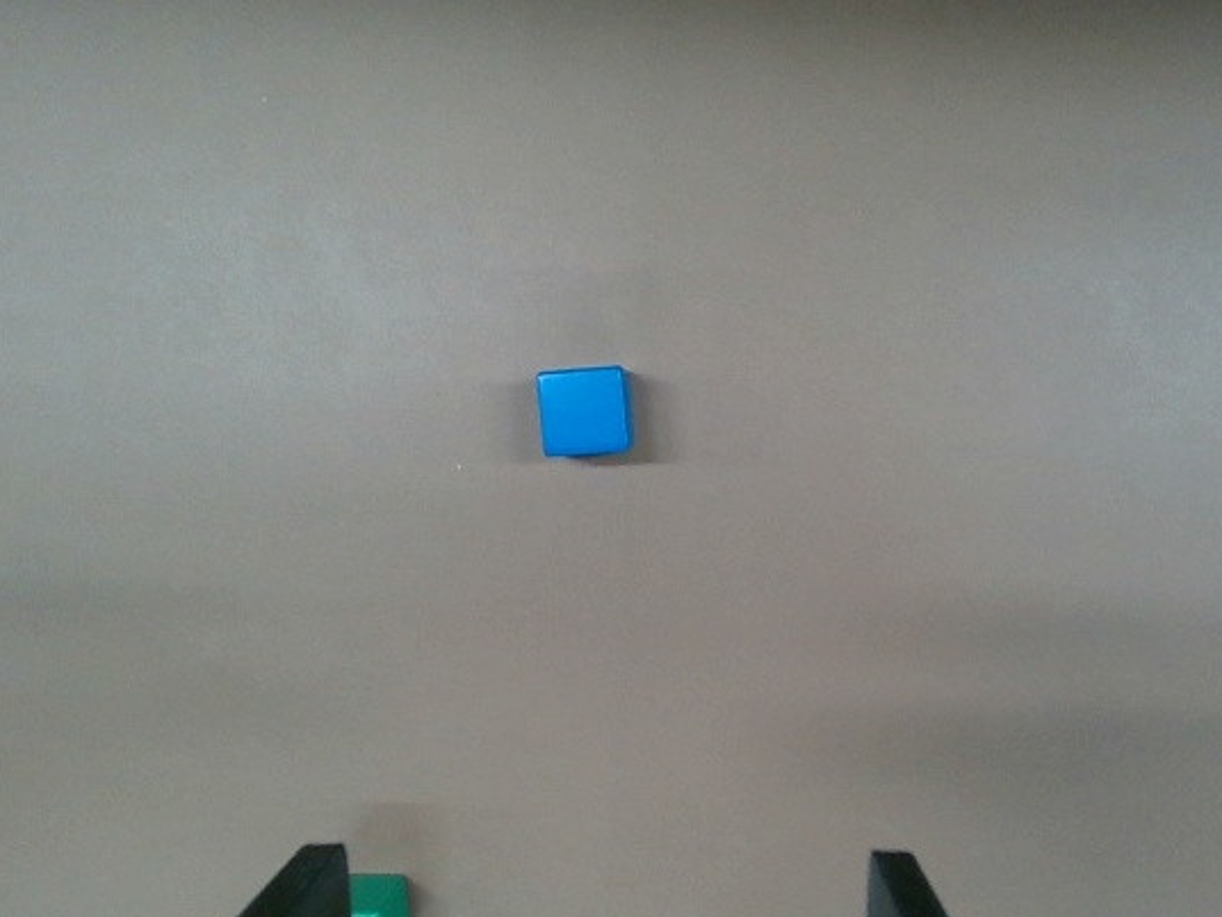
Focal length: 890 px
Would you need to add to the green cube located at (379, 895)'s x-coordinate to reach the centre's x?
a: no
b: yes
b
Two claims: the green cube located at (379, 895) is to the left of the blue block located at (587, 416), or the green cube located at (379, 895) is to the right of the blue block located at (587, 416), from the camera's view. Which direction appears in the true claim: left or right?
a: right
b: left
b
